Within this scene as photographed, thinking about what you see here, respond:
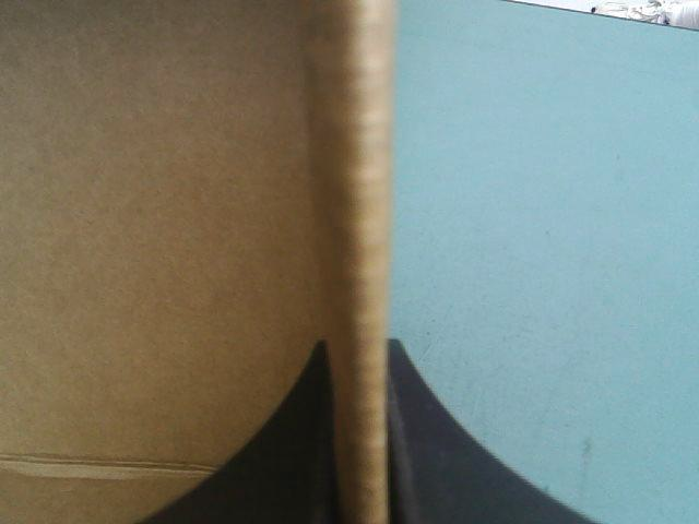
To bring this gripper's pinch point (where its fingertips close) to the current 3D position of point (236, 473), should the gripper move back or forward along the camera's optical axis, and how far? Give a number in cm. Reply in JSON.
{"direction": "back", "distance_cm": 5.2}

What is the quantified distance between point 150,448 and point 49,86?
4.82 inches

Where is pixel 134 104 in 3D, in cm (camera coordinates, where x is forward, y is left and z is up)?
(16.7, 6.6, 4.1)

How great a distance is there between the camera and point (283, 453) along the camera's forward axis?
75 millimetres

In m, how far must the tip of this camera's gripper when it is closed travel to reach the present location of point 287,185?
0.071

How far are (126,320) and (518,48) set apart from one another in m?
0.403

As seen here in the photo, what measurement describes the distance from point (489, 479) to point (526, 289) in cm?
33.7

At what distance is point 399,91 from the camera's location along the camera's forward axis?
45.2cm

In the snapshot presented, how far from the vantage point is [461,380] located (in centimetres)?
36.8

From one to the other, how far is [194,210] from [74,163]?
0.040 meters

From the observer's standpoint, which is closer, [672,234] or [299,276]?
[299,276]

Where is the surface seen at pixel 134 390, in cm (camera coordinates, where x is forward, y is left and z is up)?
(18.3, 7.2, -5.2)

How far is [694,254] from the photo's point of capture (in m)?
0.393

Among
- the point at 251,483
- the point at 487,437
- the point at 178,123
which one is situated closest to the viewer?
the point at 251,483

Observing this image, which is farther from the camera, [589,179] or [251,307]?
[589,179]

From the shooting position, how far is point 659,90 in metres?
0.444

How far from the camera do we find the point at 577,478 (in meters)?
0.342

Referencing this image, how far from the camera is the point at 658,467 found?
0.343m

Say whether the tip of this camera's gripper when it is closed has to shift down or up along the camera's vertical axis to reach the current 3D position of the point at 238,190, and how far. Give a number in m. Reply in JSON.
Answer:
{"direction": "up", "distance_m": 0.047}

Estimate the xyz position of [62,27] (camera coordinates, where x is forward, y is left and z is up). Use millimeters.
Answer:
(164, 86, 63)

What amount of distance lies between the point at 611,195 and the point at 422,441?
0.387m

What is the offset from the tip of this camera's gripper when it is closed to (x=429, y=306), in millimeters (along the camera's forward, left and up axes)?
(263, -57, -18)

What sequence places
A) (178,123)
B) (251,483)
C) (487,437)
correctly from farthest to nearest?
1. (487,437)
2. (178,123)
3. (251,483)

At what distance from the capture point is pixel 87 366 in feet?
0.604

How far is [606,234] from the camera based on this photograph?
0.400m

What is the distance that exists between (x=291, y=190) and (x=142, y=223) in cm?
5.0

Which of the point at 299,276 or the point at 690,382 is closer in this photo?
the point at 299,276
